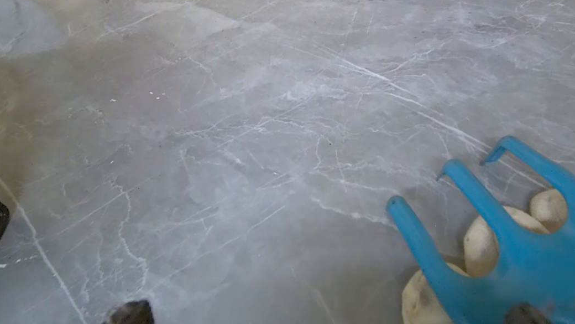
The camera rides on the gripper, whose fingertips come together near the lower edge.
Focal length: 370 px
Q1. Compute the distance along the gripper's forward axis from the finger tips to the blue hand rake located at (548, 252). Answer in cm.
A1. 4.1

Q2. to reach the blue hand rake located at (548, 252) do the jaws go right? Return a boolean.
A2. True

